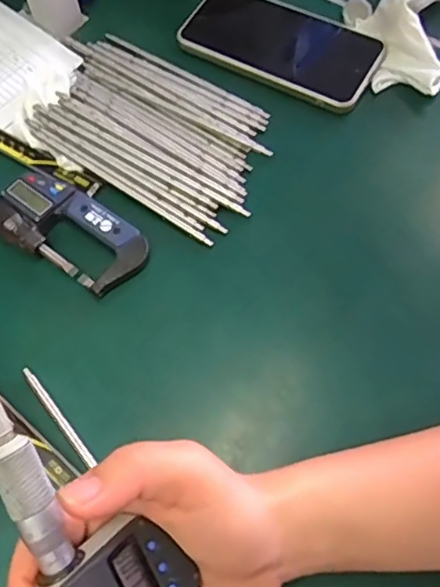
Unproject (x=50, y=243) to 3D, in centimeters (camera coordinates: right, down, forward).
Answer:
(-11.3, -3.4, 39.4)

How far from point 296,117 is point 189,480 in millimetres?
290

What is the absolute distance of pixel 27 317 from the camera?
0.38 meters

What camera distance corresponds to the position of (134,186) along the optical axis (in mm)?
414

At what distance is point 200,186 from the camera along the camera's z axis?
1.342 ft

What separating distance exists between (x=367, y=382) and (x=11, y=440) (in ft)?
0.69

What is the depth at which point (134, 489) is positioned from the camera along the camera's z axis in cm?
22.9

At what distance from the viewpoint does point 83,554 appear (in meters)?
0.25

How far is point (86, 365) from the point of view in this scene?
369 mm

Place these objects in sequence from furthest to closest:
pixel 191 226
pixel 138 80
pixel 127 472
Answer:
pixel 138 80, pixel 191 226, pixel 127 472

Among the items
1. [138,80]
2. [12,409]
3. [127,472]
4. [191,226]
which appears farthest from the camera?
[138,80]

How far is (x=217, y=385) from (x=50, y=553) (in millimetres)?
149

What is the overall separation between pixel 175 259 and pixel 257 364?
8.6cm

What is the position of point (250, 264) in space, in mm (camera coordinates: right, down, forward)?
(19, -20, 396)

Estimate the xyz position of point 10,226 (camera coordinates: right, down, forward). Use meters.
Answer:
(-0.141, -0.045, 0.392)

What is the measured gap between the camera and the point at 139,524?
0.26m

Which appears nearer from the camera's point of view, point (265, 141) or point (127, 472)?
point (127, 472)

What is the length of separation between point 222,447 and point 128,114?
0.801ft

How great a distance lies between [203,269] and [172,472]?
0.18 meters

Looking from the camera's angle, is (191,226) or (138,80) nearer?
(191,226)

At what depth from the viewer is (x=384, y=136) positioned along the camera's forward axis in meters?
0.44

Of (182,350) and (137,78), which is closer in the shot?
(182,350)

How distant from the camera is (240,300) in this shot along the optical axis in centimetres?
38.9
